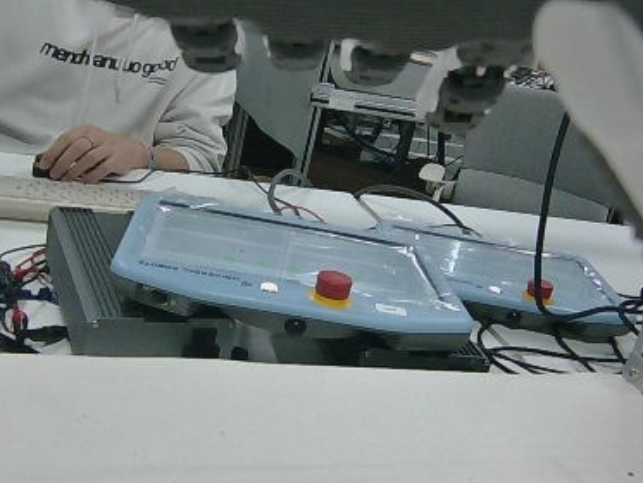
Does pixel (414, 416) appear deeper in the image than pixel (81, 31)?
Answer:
no
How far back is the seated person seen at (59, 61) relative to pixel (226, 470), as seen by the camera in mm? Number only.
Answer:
842
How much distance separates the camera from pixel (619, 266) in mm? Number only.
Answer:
1211
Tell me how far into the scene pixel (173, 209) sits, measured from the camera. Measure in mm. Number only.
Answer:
769
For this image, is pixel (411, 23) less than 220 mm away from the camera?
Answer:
yes
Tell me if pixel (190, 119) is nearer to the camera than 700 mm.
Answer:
no
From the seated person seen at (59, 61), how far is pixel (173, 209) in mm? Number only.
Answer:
635
